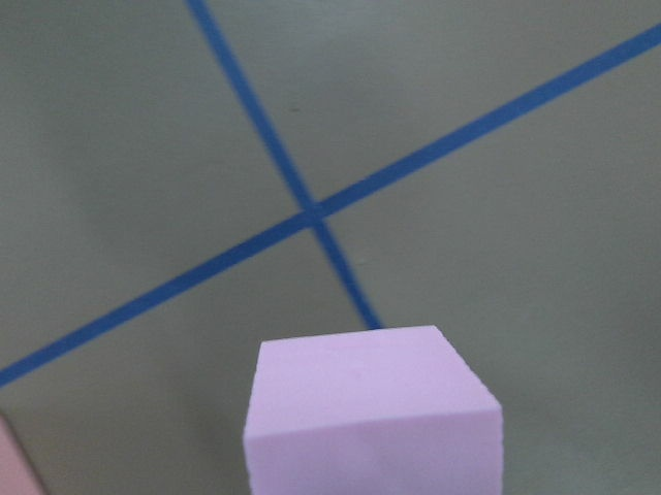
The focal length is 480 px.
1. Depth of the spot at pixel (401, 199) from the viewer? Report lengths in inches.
It's 10.2 inches away.
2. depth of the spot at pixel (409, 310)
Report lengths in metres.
Roughly 0.268 metres.
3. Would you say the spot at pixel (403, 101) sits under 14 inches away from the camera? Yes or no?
yes
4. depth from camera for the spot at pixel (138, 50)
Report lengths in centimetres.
Roughly 25.8 centimetres from the viewpoint.
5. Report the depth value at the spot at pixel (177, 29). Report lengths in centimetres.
25.6 centimetres, roughly.
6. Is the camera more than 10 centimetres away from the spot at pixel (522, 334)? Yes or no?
yes
